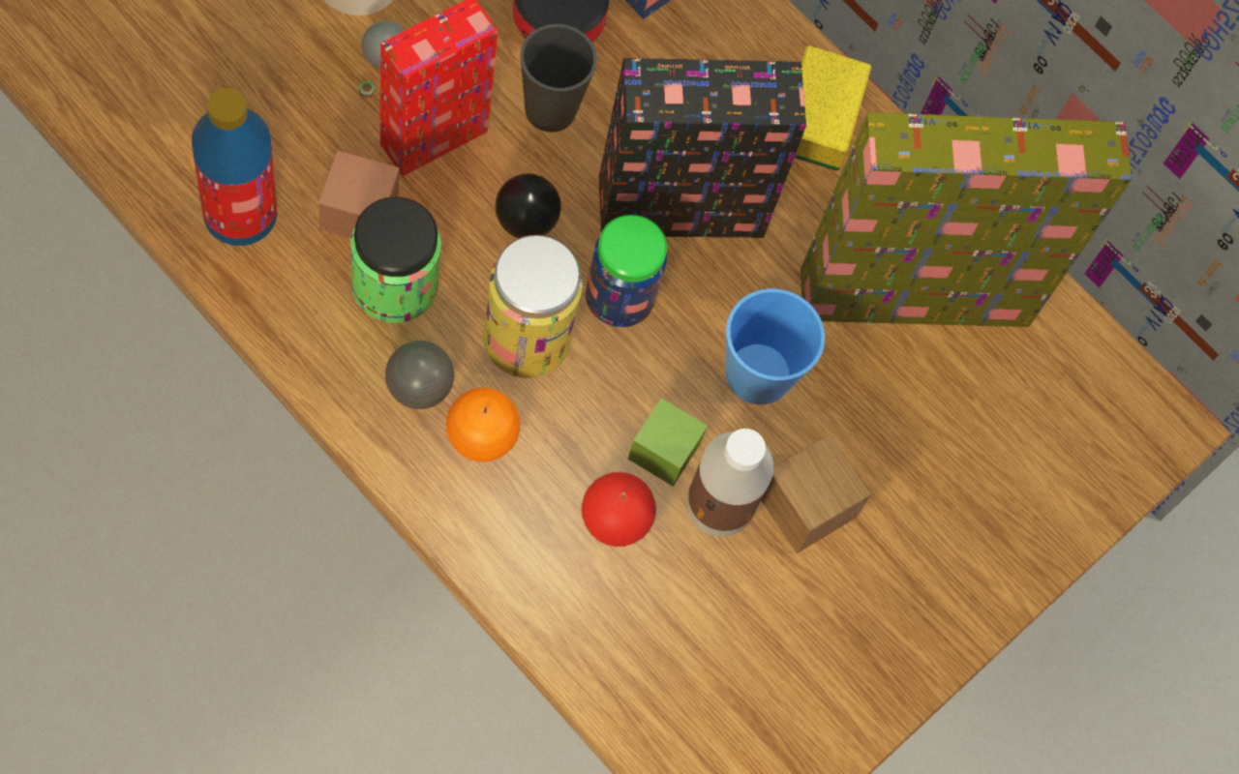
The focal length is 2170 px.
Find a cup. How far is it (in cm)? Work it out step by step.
Location: (557, 68)
Edge pixels: (555, 24), (564, 128)
Apparent size = sqrt((564 - 555)**2 + (128 - 24)**2) = 104 px
Physical size ~ 9.2 cm
Distance = focal length * physical size / apparent size = 2170 * 9.2 / 104 = 192.0 cm
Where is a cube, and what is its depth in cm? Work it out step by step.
Location: (814, 493)
Edge pixels: (774, 519), (851, 467)
Apparent size = sqrt((851 - 774)**2 + (519 - 467)**2) = 93 px
Physical size ~ 7.8 cm
Distance = focal length * physical size / apparent size = 2170 * 7.8 / 93 = 182.0 cm
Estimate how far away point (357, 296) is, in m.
1.811
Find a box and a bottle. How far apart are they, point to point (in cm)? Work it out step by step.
Box: at (702, 144), depth ~ 173.1 cm
Bottle: at (234, 170), depth ~ 171.7 cm
Difference across the image ~ 37.1 cm
Depth difference = 173.1 - 171.7 = 1.4 cm
Distance = sqrt(difference across the image**2 + depth difference**2) = sqrt(37.1**2 + 1.4**2) = 37.1 cm
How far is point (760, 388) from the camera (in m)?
1.783
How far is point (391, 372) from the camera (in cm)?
176.2
